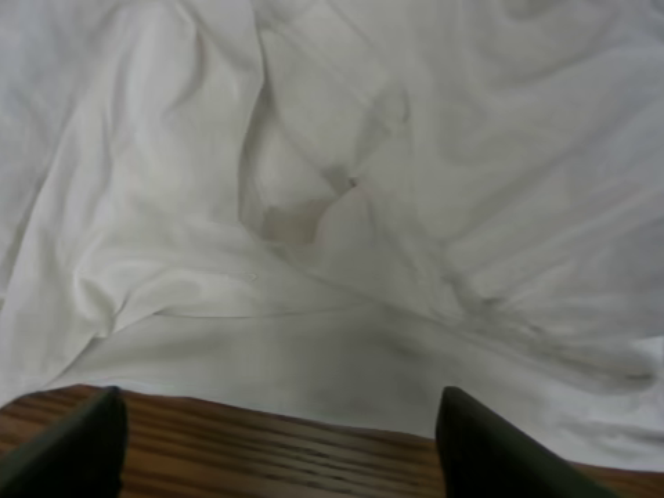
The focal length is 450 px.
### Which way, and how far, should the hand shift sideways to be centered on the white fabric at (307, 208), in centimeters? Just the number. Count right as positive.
1.0

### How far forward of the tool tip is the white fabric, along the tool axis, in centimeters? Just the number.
12.2

